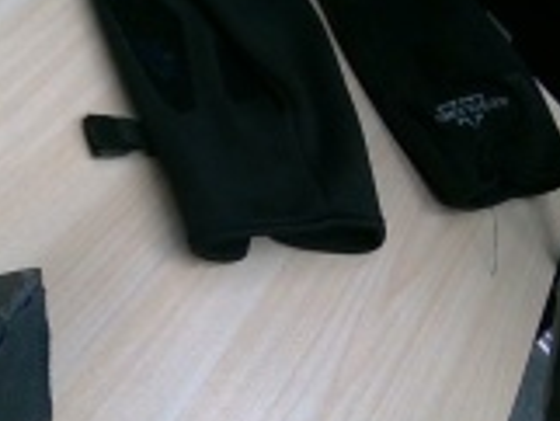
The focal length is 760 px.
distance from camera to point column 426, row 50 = 344 mm
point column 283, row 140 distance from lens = 260 mm
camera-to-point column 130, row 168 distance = 234 mm
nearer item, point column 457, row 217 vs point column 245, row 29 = Point column 245, row 29
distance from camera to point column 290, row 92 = 273 mm
